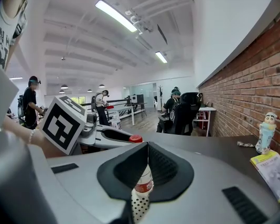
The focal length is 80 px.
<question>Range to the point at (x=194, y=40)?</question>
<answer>165.9 cm.</answer>
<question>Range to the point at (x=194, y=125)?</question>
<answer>238.4 cm.</answer>
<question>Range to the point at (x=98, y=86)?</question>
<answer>543.3 cm.</answer>
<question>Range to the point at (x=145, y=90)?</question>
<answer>521.9 cm.</answer>
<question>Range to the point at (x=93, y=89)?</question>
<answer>534.0 cm.</answer>
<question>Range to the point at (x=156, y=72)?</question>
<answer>467.8 cm.</answer>
